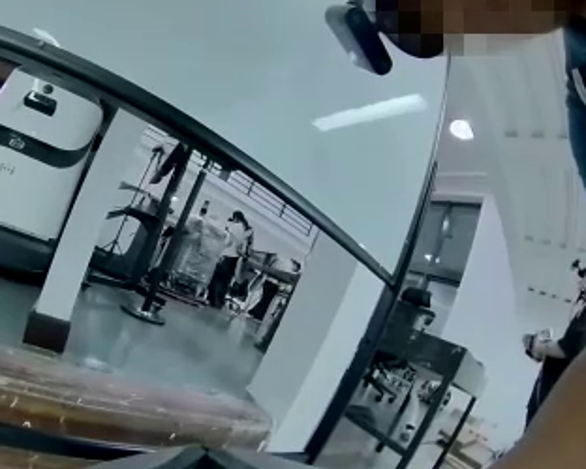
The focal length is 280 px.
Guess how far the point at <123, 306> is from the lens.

roughly 138.5 centimeters

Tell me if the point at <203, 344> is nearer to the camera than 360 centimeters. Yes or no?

yes

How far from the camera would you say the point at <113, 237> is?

roughly 268.2 centimeters

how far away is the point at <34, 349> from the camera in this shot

roughly 50.0 centimeters

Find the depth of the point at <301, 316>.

roughly 106.0 centimeters

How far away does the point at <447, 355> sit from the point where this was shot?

roughly 112.4 centimeters

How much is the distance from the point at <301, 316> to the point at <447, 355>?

roughly 65.8 centimeters

